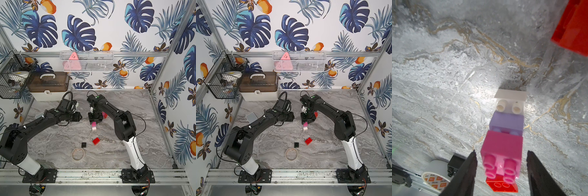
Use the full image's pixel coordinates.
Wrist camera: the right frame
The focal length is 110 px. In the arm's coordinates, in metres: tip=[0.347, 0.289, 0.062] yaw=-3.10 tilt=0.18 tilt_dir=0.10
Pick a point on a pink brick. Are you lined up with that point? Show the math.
Pink brick: at (503, 149)
Going straight down, the gripper lands at: (503, 158)
Error right in the image ≈ 0.001 m
Error up in the image ≈ 0.018 m
Image right, in the arm's axes = (cos(yaw), sin(yaw)) = (cos(-3.10), sin(-3.10)) = (-0.999, -0.042)
Image up, in the arm's axes = (-sin(yaw), cos(yaw)) = (0.042, -0.999)
Move = error right · image right + error up · image up = 0.001 · (-0.999, -0.042) + 0.018 · (0.042, -0.999) = (0.000, -0.018) m
Goal = tip + move = (0.347, 0.289) + (0.000, -0.018) = (0.347, 0.271) m
Length of the move = √(0.000² + (-0.018)²) = 0.018 m
Lined up (within 0.02 m)? 0.018 < 0.02, so yes
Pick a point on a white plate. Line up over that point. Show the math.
White plate: at (510, 101)
Going straight down, the gripper lands at: (503, 158)
Error right in the image ≈ 0.000 m
Error up in the image ≈ 0.035 m
Image right, in the arm's axes = (cos(yaw), sin(yaw)) = (cos(-3.10), sin(-3.10)) = (-0.999, -0.042)
Image up, in the arm's axes = (-sin(yaw), cos(yaw)) = (0.042, -0.999)
Move = error right · image right + error up · image up = 0.000 · (-0.999, -0.042) + 0.035 · (0.042, -0.999) = (0.001, -0.035) m
Goal = tip + move = (0.347, 0.289) + (0.001, -0.035) = (0.348, 0.254) m
Length of the move = √(0.001² + (-0.035)²) = 0.035 m
Lined up before the move (within 0.02 m)? 0.035 ≥ 0.02, so no
